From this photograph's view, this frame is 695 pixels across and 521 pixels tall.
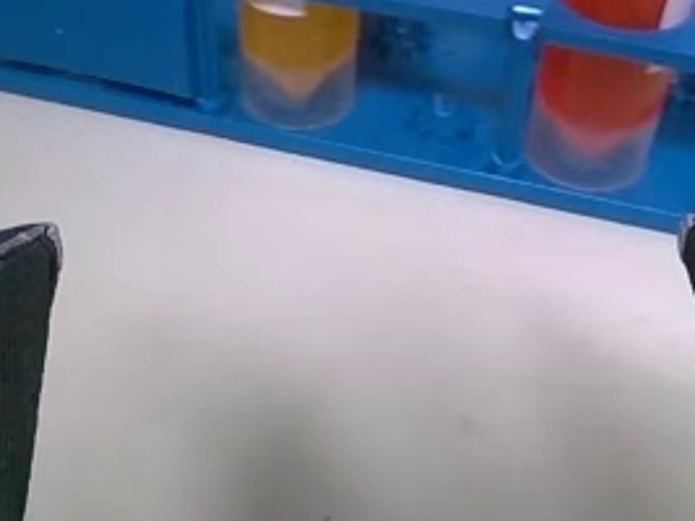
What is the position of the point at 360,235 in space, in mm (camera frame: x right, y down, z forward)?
(3, -5, 214)

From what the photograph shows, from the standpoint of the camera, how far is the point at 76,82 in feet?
0.80

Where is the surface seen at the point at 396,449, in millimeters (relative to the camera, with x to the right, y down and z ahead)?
(8, 32, 176)

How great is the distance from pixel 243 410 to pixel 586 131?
0.09 metres

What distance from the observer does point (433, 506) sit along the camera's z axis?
0.17 metres

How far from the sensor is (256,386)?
18.5 cm

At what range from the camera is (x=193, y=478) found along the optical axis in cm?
17.1

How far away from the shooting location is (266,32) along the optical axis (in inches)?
8.63

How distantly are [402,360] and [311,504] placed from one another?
34 millimetres

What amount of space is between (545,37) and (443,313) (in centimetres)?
5.7

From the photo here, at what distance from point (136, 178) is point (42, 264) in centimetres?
13.0

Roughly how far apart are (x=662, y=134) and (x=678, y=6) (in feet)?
0.14

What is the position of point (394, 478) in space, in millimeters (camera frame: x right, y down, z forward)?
(8, 36, 172)

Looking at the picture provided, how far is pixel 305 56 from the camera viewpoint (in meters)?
0.22

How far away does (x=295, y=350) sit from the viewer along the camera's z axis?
0.626ft

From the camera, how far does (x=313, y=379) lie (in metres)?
0.19

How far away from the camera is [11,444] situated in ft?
0.28
